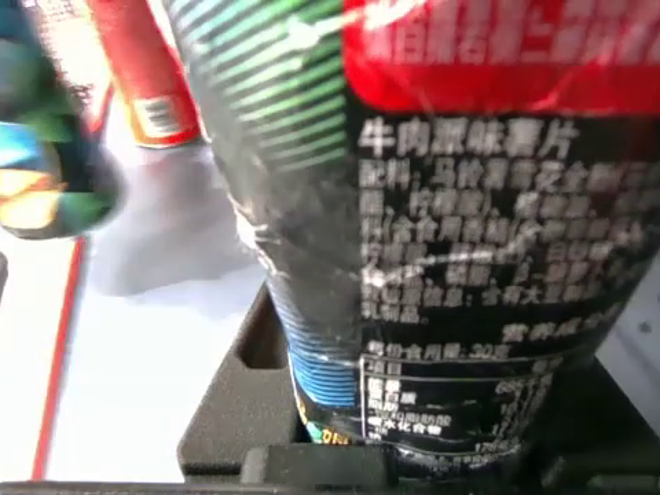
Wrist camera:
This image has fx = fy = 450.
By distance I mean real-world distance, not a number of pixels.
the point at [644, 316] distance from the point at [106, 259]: 0.335 metres
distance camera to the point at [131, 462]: 0.225 metres
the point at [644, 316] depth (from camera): 0.206 metres
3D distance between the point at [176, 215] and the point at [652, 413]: 0.330 metres
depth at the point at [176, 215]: 0.355 metres
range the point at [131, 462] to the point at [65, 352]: 0.085 metres
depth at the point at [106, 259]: 0.329 metres
